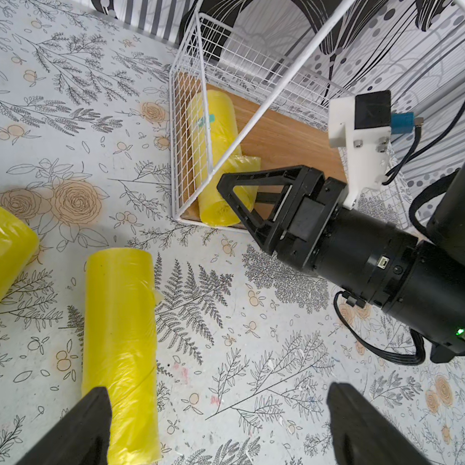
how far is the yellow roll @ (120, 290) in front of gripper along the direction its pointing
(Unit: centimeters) 10.2
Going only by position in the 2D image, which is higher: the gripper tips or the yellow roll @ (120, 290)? the yellow roll @ (120, 290)
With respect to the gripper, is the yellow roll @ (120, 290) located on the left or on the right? left
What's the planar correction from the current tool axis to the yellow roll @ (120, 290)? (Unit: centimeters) 6.8 left / 3.7 down
